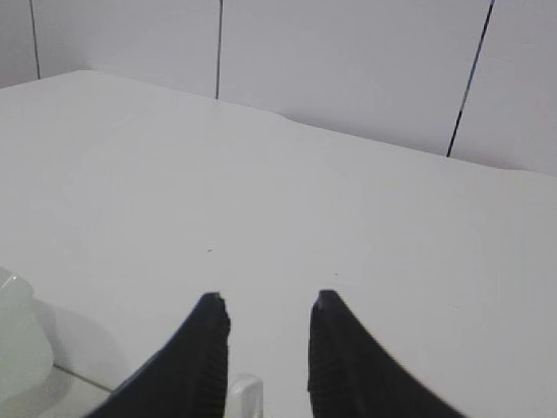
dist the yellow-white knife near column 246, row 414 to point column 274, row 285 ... 25 centimetres
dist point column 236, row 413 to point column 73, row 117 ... 66 centimetres
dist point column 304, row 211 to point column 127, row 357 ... 26 centimetres
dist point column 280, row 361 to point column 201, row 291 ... 9 centimetres
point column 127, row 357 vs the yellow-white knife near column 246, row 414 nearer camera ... the yellow-white knife near column 246, row 414
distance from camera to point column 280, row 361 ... 35 centimetres
